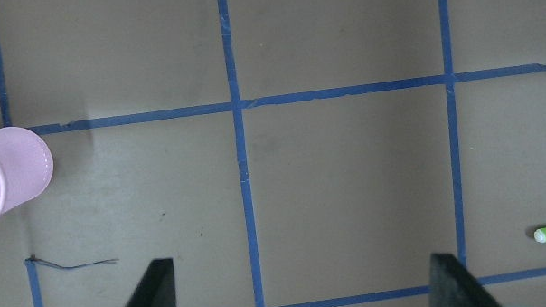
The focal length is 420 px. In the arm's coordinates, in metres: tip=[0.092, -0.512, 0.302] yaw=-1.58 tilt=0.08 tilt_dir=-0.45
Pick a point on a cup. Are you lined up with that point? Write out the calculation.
Cup: pixel (5, 177)
Spot straight below the gripper: (271, 159)
Error right in the image ≈ -0.234 m
Error up in the image ≈ 0.004 m
Image right, in the arm's axes = (cos(yaw), sin(yaw)) = (cos(-1.58), sin(-1.58)) = (-0.009, -1.000)
Image up, in the arm's axes = (-sin(yaw), cos(yaw)) = (1.000, -0.009)
Move = error right * image right + error up * image up = -0.234 * (-0.009, -1.000) + 0.004 * (1.000, -0.009) = (0.006, 0.234) m
Target = tip + move = (0.092, -0.512) + (0.006, 0.234) = (0.098, -0.278) m
Distance to move = sqrt(0.006^2 + 0.234^2) = 0.234 m
Lined up (within 0.02 m)? 0.234 >= 0.02, so no
